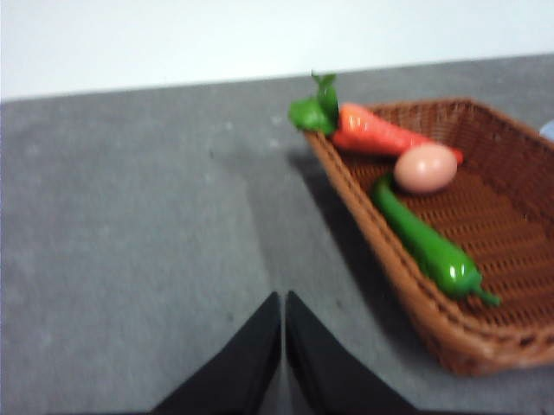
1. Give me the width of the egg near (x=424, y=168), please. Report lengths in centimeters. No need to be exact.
5 centimeters.
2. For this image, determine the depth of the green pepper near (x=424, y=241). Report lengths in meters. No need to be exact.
0.27 meters.
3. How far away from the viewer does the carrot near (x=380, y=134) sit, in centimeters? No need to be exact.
37 centimeters.
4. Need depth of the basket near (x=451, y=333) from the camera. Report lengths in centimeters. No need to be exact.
18 centimeters.
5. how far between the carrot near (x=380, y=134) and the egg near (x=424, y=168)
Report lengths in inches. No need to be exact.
2 inches.
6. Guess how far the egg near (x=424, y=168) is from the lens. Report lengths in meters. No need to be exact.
0.35 meters.
